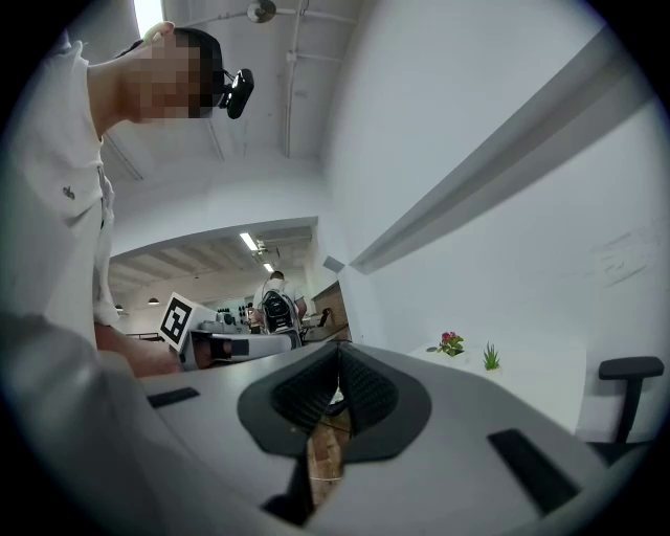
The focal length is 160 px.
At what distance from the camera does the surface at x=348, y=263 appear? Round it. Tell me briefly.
Somewhere near 1.54 m.
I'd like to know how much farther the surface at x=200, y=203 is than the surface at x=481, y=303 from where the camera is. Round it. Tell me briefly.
About 0.86 m further away.
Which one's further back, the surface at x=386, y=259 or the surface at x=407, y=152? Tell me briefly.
The surface at x=386, y=259 is farther.
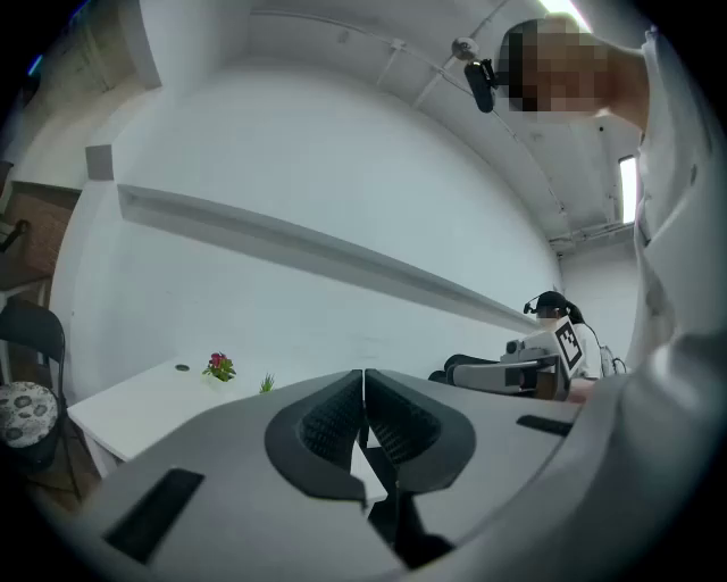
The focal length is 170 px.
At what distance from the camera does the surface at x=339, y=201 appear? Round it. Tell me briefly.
Somewhere near 0.73 m.
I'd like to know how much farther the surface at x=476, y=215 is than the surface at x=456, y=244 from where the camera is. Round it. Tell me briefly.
About 0.16 m further away.
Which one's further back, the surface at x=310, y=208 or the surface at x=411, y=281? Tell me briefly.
The surface at x=411, y=281 is farther.
